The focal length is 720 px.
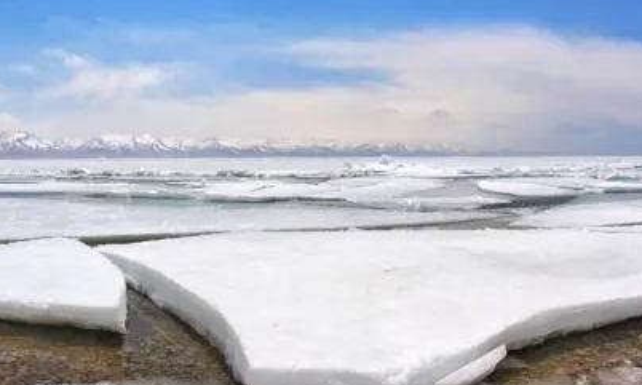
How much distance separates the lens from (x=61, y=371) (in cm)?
511

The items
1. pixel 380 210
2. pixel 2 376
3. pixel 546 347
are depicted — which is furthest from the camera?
pixel 380 210

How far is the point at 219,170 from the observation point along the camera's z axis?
46.3 metres

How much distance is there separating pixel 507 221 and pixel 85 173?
97.4 feet

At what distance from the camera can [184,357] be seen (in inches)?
215

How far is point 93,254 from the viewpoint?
7.94 m

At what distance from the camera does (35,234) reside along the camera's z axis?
1065 centimetres

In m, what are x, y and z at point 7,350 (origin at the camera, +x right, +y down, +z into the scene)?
(-2.51, 1.27, 5.57)

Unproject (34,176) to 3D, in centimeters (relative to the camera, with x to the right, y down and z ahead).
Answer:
(-1381, -77, 3357)

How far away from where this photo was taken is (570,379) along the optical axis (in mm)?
5150

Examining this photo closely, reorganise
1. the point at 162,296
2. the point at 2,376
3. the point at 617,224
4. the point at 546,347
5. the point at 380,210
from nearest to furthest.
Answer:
the point at 2,376
the point at 546,347
the point at 162,296
the point at 617,224
the point at 380,210

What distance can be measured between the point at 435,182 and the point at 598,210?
43.6ft

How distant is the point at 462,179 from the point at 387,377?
28268 mm

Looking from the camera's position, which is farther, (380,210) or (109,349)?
(380,210)

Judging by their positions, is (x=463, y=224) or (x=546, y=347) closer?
(x=546, y=347)

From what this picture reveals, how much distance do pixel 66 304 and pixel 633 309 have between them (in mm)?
4998

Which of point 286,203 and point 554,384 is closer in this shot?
point 554,384

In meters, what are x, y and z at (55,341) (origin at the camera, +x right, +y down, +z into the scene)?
(-2.23, 1.25, 5.87)

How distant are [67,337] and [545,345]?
394cm

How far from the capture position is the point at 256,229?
11545mm

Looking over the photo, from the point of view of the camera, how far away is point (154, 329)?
6.22 m

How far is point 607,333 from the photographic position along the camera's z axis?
6395 millimetres

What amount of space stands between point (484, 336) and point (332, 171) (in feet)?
123
